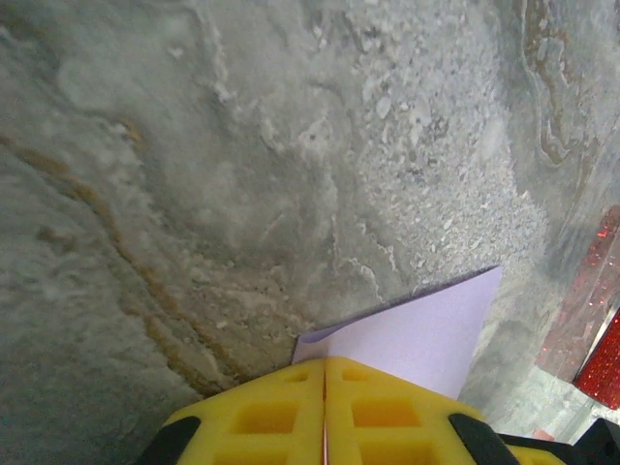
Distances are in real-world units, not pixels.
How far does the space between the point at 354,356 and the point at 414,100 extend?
66 mm

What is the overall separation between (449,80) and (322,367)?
0.229ft

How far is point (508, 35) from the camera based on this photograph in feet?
0.31

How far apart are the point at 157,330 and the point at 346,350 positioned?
0.05m

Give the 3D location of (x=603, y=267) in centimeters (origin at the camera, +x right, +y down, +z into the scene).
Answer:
(20.5, 2.5, 26.8)

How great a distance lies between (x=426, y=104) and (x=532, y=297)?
14.5cm

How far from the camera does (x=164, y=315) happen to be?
0.199 feet

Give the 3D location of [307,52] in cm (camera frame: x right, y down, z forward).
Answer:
(-0.1, -2.9, 6.0)

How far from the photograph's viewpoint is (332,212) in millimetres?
77

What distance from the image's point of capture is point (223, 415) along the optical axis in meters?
0.07

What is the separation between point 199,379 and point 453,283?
0.282ft

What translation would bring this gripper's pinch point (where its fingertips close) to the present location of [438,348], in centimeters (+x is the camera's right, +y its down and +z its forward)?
(4.3, 0.6, 4.2)

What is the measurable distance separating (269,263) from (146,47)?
0.04 metres

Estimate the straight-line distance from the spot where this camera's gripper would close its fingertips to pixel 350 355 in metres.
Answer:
0.01

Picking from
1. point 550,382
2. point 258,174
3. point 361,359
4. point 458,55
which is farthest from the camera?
point 550,382

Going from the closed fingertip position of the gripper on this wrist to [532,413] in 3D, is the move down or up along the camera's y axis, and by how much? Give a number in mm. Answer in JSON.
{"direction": "down", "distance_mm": 108}

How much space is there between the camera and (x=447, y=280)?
11.9cm

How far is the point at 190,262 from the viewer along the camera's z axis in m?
0.06

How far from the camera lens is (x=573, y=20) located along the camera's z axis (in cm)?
11.2

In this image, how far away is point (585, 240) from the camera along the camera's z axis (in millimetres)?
212

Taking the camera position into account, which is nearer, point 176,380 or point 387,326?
point 176,380

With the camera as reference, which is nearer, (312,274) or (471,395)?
(312,274)

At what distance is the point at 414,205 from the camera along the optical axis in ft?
0.31

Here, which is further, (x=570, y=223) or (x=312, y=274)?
(x=570, y=223)

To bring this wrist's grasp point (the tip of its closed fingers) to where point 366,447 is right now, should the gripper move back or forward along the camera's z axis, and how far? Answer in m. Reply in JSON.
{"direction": "back", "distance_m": 0.035}

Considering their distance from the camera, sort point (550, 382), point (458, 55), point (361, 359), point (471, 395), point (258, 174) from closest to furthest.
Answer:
point (258, 174)
point (458, 55)
point (361, 359)
point (471, 395)
point (550, 382)

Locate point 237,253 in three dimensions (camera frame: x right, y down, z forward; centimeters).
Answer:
(-1.3, 0.3, 6.6)
